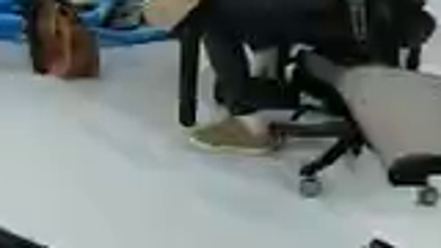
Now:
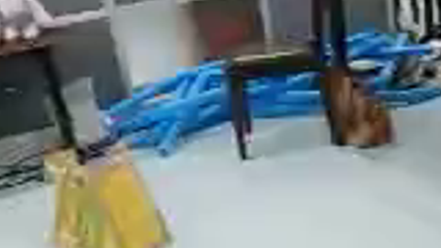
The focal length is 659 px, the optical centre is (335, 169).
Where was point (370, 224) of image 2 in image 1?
[62, 147]
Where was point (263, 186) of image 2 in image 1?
out of view
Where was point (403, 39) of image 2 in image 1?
out of view
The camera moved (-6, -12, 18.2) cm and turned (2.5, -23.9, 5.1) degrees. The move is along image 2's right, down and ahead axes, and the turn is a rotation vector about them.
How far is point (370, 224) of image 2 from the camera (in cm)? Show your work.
Match in image 1: (62, 147)
Lens distortion: small
Without the rotation = (62, 147) rotated by (-2.5, 23.9, -5.1) degrees = (351, 187)
Shift in y = 187 − 224 = -37 px
Pixels from centre = 187 − 169 = 18 px
Depth = (focal length × move down − pixels from centre × move ahead) / shift = (659 × (-12) − 18 × 18.2) / (-37) = (-7908 − 327.6) / (-37) = -8235.6 / (-37) = 222.6 cm
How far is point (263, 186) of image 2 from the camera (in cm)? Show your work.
Match in image 1: out of view, so can't triangulate
Estimated depth ≈ 270.9 cm
